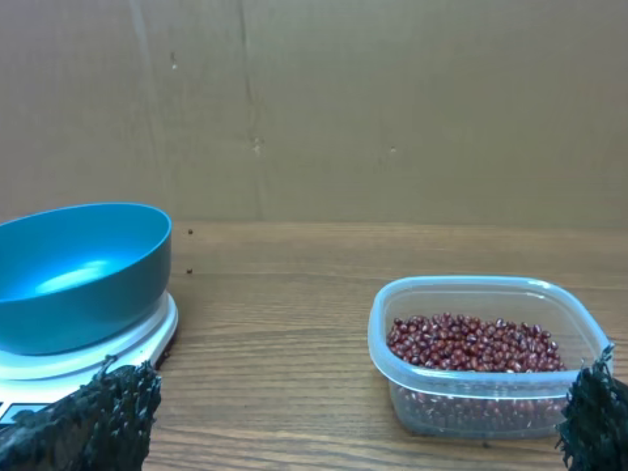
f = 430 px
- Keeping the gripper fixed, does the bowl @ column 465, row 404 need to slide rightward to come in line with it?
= No
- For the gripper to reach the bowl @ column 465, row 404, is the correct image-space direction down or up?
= down
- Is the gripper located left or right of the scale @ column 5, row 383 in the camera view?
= right
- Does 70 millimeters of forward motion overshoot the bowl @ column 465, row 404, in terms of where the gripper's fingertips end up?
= No
